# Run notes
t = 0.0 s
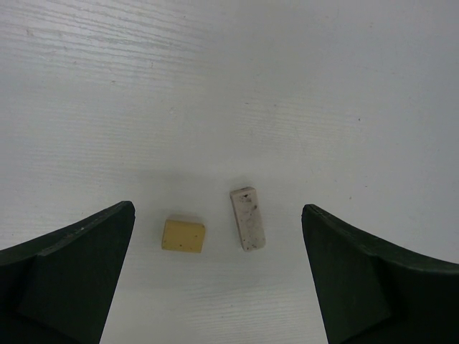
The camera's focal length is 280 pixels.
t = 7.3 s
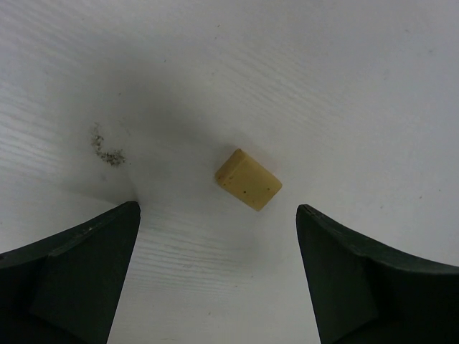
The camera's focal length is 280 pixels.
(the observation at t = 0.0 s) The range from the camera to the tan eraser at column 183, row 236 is 0.22 metres.
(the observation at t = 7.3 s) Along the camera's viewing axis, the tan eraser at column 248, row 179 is 0.15 metres out.
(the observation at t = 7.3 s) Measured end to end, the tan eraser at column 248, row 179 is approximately 0.03 metres.
